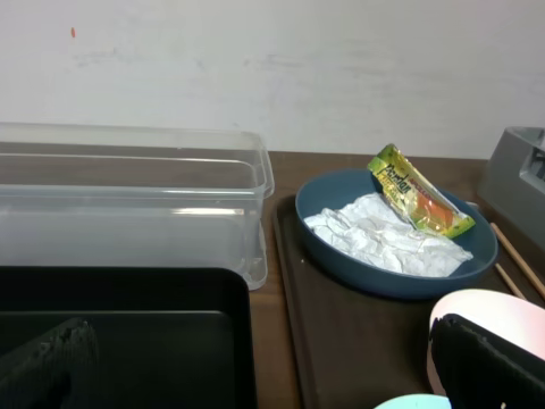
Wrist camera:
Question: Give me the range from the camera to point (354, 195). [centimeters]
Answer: 47.3

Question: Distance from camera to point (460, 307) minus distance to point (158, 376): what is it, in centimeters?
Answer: 3.9

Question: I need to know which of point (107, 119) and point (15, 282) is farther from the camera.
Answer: point (107, 119)

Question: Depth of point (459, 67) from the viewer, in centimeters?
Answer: 59.4

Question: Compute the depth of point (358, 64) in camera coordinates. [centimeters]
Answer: 57.1

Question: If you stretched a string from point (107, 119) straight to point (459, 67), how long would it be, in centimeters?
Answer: 56.4

